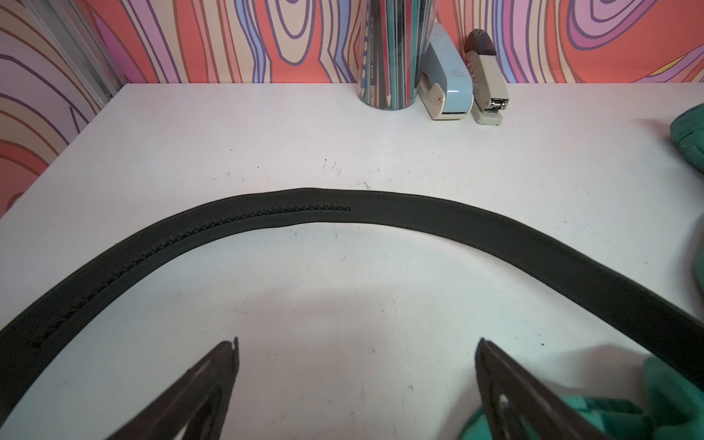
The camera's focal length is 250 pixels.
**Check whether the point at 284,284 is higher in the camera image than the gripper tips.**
yes

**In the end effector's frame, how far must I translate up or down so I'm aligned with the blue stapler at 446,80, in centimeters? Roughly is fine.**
9 cm up

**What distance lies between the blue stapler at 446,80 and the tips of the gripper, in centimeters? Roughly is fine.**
approx. 30 cm

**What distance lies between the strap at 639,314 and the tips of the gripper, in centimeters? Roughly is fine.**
approx. 17 cm

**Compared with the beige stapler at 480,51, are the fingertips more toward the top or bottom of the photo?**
bottom

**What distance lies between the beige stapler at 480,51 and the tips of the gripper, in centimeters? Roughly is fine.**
approx. 41 cm

